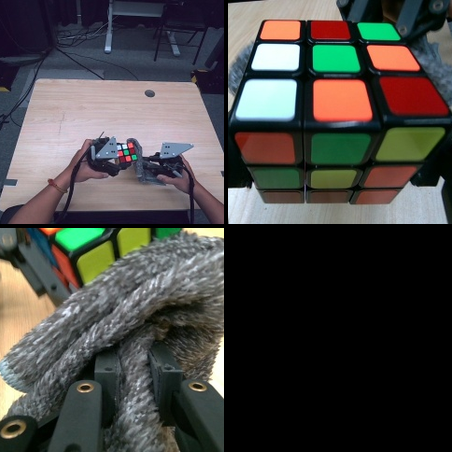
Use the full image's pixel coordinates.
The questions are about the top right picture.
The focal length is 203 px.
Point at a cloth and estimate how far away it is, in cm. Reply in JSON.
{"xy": [440, 77], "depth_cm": 10.5}
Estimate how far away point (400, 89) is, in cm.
6.3
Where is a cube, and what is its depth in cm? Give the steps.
Pixel: (337, 92)
Endpoints: (232, 110), (451, 113)
Size in the image = sqrt((451 - 232)^2 + (113 - 110)^2) = 219 px
Real size: about 6.3 cm
Distance from the camera = focal length * real size / size in the image = 203 * 6.3 / 219 = 5.8 cm
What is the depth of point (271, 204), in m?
0.190
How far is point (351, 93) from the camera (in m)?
0.063
